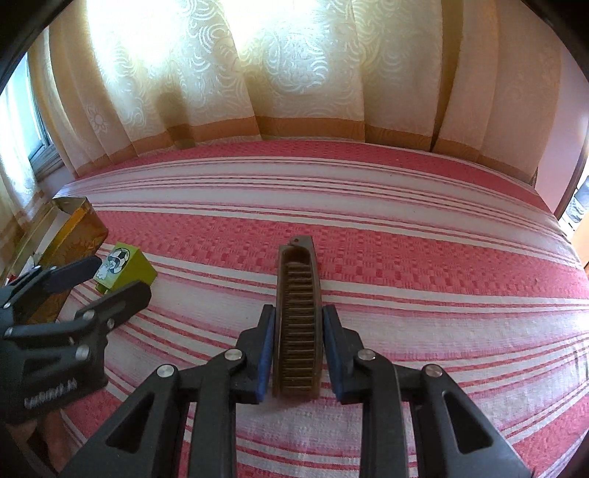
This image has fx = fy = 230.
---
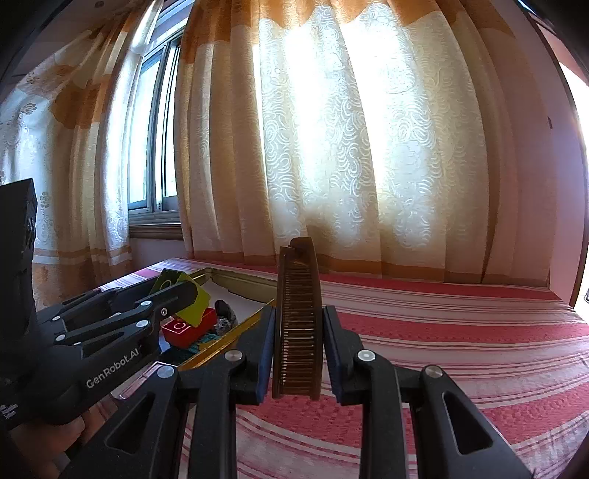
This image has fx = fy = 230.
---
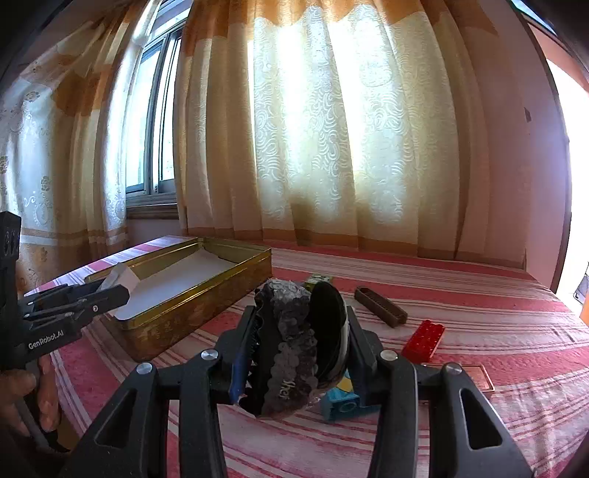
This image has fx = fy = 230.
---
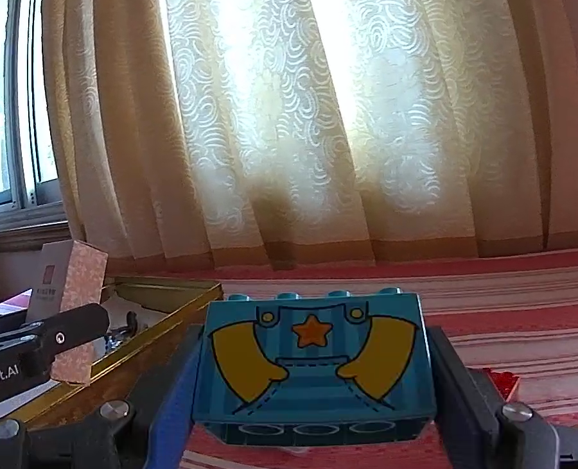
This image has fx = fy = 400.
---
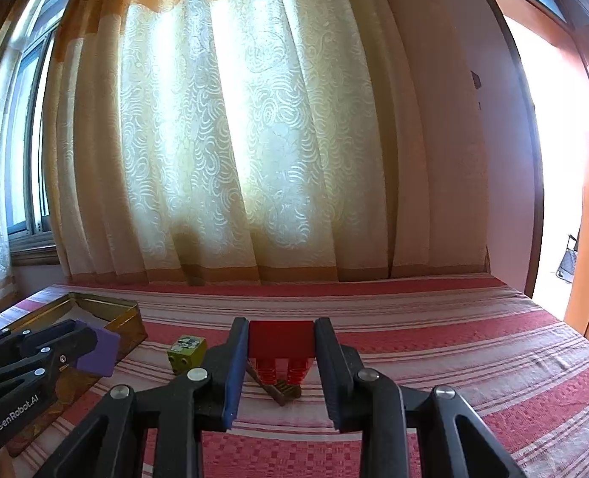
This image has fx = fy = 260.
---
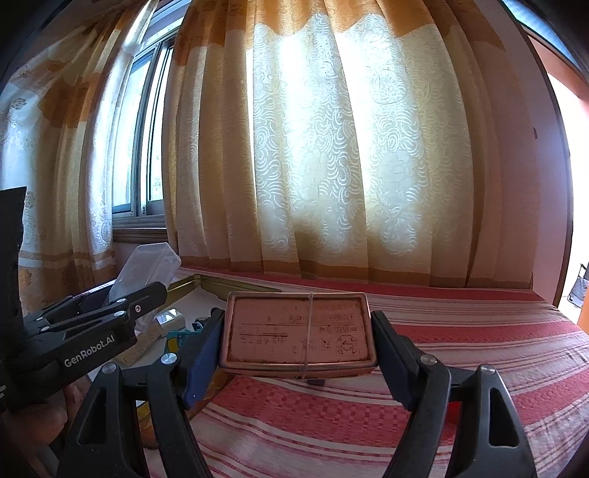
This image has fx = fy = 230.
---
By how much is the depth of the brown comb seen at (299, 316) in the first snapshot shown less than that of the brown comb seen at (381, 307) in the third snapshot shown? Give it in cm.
15.5cm
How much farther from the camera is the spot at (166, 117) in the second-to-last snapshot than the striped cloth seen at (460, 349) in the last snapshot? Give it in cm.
22.1cm
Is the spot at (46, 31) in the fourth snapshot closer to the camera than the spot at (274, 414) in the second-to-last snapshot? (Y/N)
N
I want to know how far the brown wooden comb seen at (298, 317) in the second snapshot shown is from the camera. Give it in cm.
around 11.4cm
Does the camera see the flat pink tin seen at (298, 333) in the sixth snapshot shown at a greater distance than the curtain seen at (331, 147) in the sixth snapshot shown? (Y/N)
N
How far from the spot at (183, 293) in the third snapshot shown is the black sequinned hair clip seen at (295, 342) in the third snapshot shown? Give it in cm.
around 17.9cm
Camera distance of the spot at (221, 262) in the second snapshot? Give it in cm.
around 61.5cm
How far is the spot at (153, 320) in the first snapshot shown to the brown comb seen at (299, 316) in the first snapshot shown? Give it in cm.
around 10.2cm
